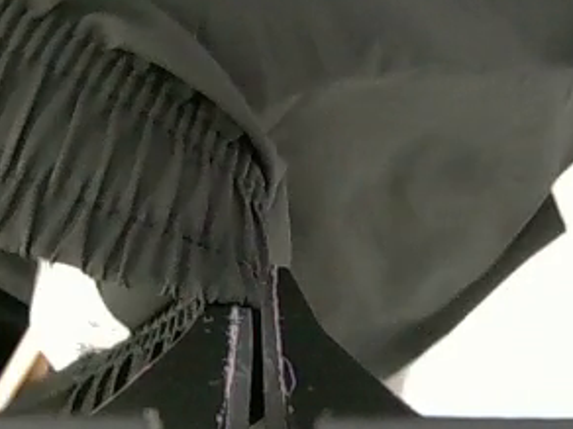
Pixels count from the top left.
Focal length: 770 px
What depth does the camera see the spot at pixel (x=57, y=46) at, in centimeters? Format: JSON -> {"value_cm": 14.7}
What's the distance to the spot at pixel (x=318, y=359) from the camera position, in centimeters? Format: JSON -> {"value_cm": 9.5}
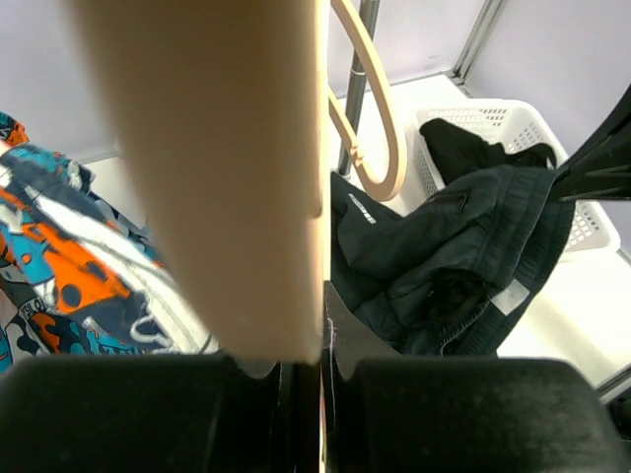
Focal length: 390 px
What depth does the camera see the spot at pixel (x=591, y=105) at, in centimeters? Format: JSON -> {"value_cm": 74.3}
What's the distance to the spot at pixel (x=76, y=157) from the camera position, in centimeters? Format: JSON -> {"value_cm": 67.8}
